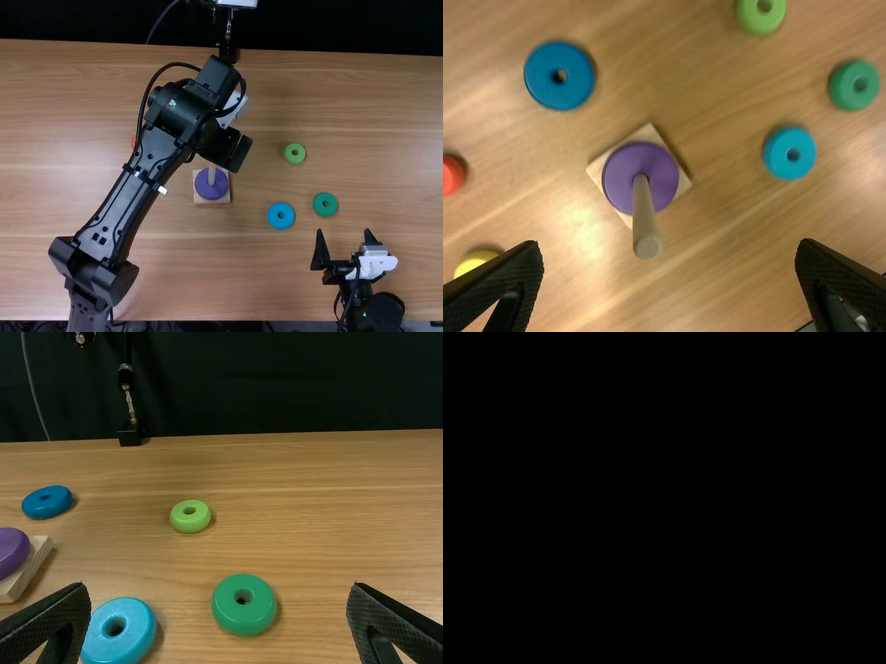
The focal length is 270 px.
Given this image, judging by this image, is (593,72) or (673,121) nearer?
(593,72)

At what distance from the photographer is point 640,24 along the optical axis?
0.284m

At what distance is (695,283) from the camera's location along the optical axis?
0.336 metres

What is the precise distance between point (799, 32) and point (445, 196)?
42.0cm

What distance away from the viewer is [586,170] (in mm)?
286

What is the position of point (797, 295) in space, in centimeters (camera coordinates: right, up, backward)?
(17.6, -17.7, -36.1)

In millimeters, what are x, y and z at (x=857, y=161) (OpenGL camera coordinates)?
(246, 4, -345)

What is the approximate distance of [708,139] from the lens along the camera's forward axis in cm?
31.3

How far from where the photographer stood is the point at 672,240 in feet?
1.063

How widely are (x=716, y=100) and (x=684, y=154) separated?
7.0 cm

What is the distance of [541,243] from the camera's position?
0.302 m

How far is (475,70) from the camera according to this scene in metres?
0.268

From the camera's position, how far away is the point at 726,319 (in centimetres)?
35.0

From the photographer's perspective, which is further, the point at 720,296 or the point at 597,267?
the point at 720,296

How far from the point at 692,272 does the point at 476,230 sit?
0.822ft

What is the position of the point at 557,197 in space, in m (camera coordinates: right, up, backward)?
(-0.120, -0.035, -0.298)

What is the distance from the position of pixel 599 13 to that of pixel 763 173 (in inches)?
10.05

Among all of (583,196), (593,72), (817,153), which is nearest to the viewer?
(593,72)

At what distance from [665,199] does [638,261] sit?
0.098 metres

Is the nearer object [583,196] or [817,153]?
[583,196]

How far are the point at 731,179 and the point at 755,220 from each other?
6.3 centimetres

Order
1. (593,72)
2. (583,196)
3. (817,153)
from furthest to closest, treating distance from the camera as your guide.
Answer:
(817,153)
(583,196)
(593,72)

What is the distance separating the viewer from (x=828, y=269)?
6.8 centimetres
